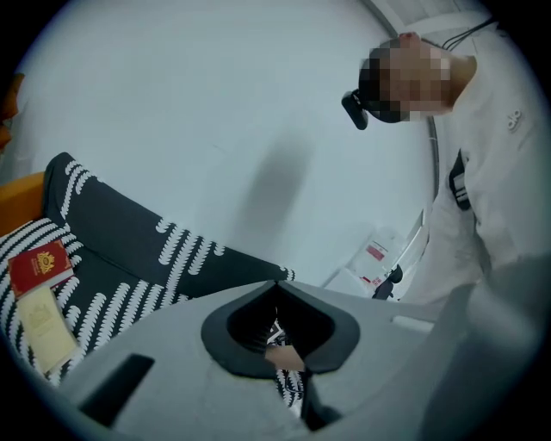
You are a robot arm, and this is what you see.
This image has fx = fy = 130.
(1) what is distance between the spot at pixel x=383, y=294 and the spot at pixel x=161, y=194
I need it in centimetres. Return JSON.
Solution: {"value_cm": 187.6}
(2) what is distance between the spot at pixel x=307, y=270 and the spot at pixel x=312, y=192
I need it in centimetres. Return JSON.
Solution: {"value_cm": 56.5}
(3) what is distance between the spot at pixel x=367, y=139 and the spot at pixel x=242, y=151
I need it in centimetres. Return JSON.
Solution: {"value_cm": 72.3}
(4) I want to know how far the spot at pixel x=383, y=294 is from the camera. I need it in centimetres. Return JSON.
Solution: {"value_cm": 99.5}
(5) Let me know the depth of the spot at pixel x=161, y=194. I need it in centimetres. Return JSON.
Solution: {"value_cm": 41.6}
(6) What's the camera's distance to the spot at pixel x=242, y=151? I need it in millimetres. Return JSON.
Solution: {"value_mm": 461}
